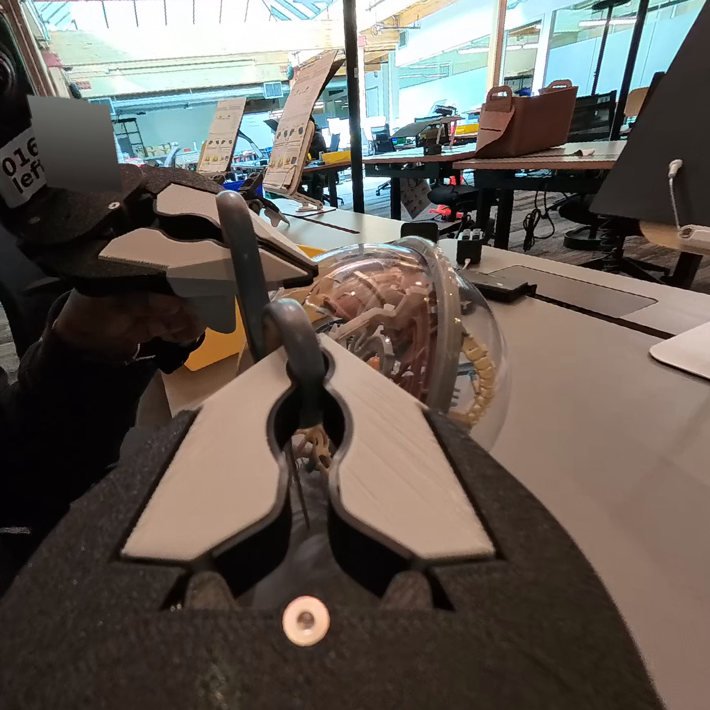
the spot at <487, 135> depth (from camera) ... 90.4 inches.
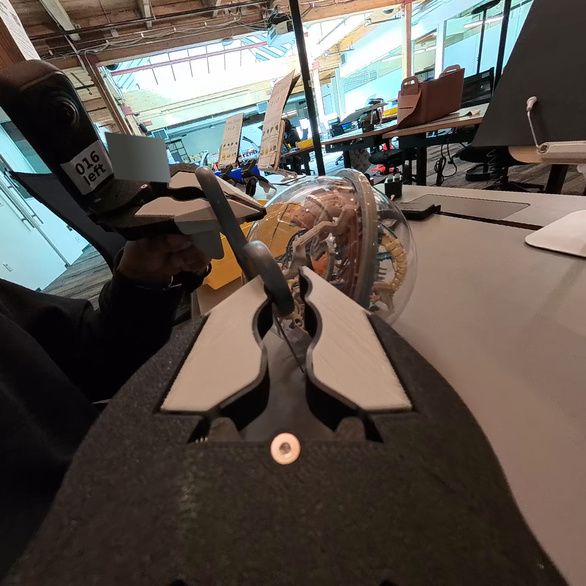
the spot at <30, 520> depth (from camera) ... 8.2 inches.
